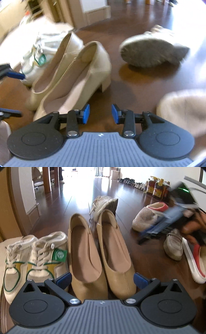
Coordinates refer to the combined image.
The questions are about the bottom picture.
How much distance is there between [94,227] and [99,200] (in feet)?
0.492

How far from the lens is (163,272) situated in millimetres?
257

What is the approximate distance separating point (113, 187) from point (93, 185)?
297 millimetres

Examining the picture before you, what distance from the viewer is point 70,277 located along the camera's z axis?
0.410 feet

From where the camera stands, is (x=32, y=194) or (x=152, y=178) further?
(x=152, y=178)

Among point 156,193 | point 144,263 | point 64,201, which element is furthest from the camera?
point 156,193

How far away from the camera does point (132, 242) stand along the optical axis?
339mm

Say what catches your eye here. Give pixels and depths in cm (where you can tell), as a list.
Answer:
- red-and-white slip-on (195, 261)
- greyish suede loafer (173, 245): 28.7 cm
- fuzzy beige slipper (144, 220): 38.3 cm
- beige lace-up sneaker (103, 204)
- dark glossy wood floor (148, 262): 28.0 cm

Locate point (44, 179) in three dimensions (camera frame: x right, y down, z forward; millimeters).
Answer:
(-746, -910, 802)

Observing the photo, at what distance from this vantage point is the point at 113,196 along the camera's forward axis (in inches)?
29.32

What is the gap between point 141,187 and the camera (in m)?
1.389

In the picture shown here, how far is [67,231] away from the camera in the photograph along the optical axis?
13.82 inches

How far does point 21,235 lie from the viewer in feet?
1.002

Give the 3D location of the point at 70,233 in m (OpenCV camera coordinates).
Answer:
(-0.079, -0.041, 0.217)

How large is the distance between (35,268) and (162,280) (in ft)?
1.057

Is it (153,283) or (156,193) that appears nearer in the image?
(153,283)

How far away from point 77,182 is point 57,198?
109.5 centimetres

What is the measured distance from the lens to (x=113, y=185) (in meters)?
1.330
